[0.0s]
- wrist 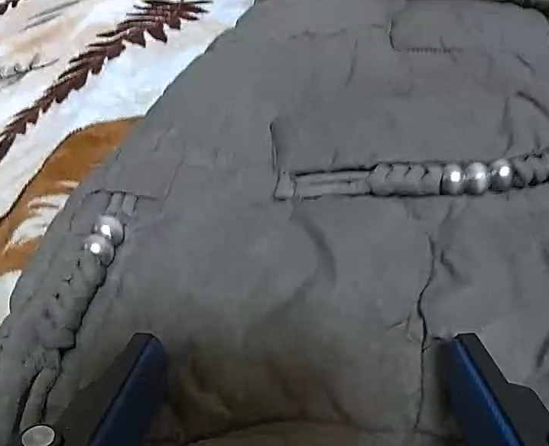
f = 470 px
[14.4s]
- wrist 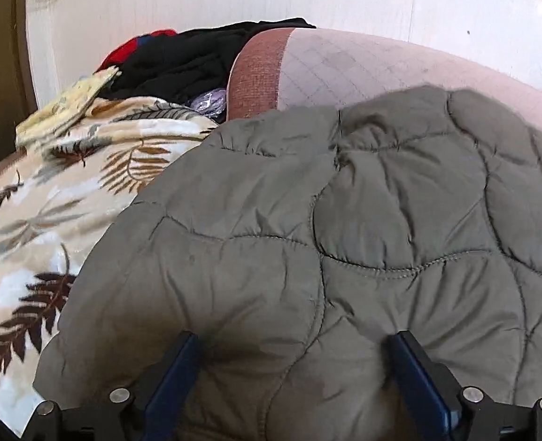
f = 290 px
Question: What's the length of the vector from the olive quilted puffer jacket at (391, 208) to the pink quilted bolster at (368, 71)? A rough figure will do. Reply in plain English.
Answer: Roughly 14 inches in a straight line.

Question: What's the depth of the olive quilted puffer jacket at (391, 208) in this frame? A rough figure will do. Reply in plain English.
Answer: Maybe 5 inches.

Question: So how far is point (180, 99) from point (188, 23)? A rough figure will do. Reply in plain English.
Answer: About 13 inches, straight-line.

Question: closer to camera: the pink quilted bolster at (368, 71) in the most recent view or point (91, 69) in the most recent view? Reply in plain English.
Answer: It's the pink quilted bolster at (368, 71) in the most recent view.

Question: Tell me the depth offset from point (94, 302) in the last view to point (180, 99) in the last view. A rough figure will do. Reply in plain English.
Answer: Something like 15 inches.

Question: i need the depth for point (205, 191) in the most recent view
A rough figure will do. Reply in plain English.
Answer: The camera is 7 inches from point (205, 191) in the most recent view.

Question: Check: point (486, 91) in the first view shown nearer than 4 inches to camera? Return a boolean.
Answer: False

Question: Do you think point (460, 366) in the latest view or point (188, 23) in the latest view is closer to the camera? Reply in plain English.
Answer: Point (460, 366) in the latest view, I think.

